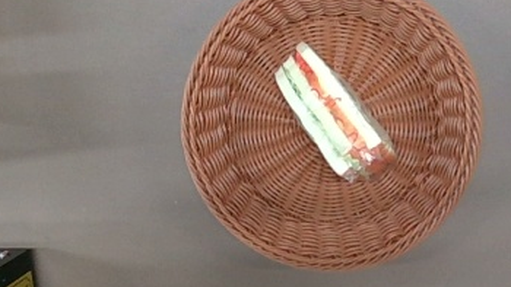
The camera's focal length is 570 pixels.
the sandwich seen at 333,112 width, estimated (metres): 0.053
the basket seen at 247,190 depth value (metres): 0.608
